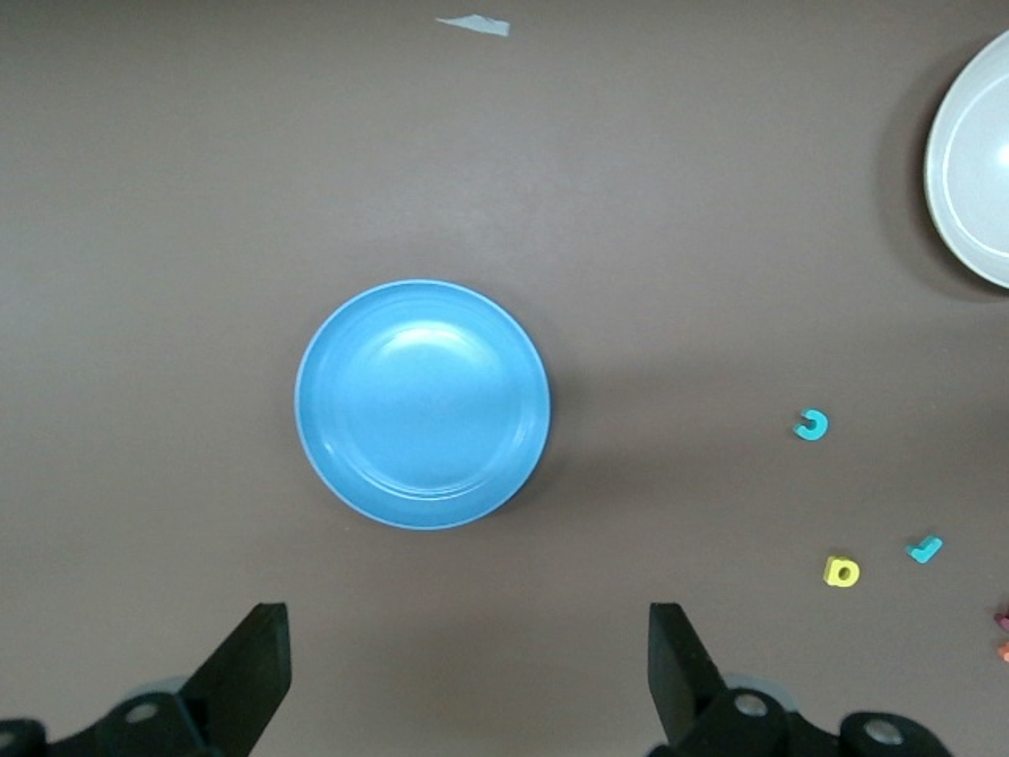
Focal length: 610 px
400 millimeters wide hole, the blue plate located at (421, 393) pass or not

yes

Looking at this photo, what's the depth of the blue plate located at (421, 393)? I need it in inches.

19.4 inches

